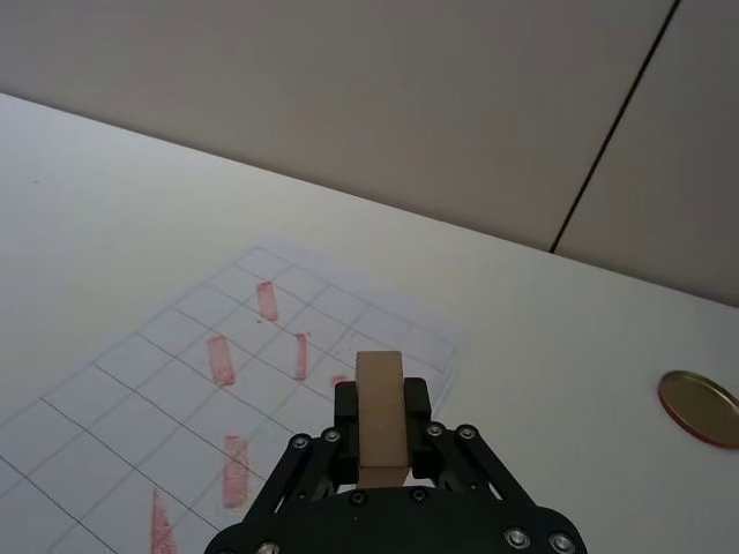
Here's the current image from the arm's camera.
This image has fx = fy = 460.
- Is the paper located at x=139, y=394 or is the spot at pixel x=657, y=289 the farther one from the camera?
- The spot at pixel x=657, y=289.
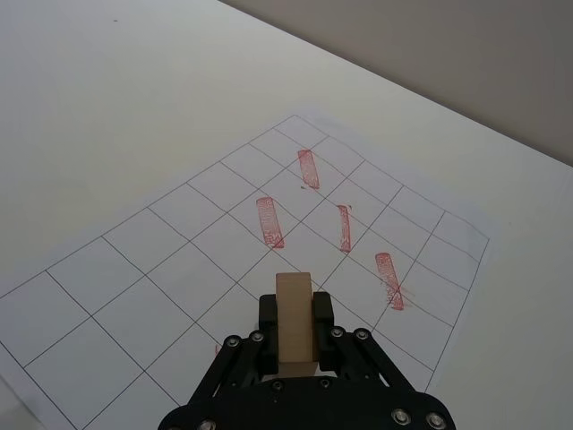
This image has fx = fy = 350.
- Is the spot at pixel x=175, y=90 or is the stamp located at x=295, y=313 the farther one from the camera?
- The spot at pixel x=175, y=90.
